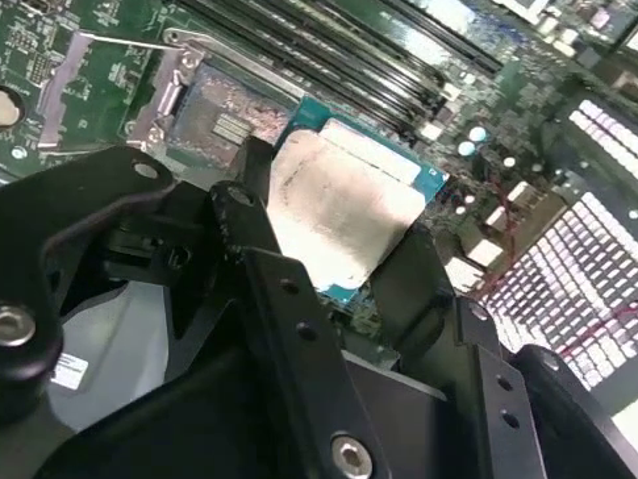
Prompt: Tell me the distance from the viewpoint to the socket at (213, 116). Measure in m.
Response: approx. 0.275 meters

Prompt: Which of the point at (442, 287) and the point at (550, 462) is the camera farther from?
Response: the point at (442, 287)

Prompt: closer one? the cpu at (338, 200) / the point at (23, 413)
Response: the point at (23, 413)

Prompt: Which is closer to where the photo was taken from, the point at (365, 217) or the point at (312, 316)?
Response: the point at (312, 316)

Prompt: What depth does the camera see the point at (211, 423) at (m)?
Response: approx. 0.068 meters

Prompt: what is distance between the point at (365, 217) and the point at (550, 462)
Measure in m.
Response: approx. 0.074 meters

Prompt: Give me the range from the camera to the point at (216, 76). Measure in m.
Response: approx. 0.263 meters

